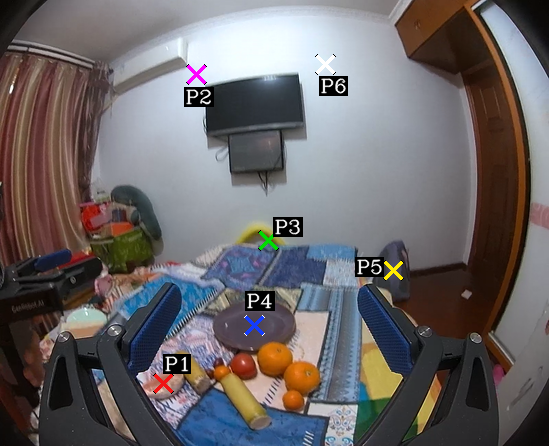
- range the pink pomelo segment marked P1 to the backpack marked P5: 1.50 meters
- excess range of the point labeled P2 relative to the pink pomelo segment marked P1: 1.12 meters
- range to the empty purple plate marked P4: 0.47 meters
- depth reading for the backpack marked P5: 1.31 meters
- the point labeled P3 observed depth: 1.62 meters
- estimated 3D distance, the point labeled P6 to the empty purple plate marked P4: 1.77 meters
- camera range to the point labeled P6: 1.26 meters
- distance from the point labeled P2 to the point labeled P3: 1.54 meters
